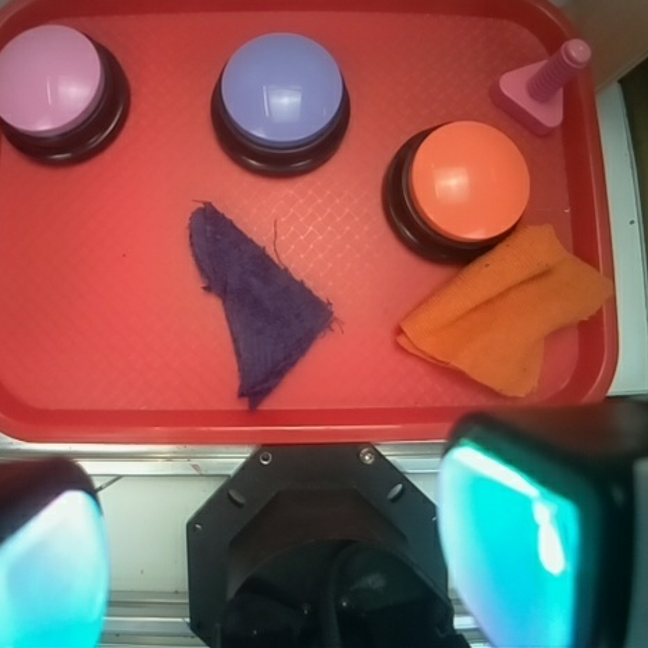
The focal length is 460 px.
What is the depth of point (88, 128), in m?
0.283
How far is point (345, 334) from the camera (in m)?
0.292
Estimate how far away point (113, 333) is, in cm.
29.0
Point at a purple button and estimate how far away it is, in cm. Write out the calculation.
Location: (282, 84)
Endpoints: (221, 90), (342, 90)
Span in the image = 342 - 221 = 121 px
Real span ≈ 7.3 cm
Depth = focal length × real span / span in the image = 460 × 7.3 / 121 = 27.8 cm
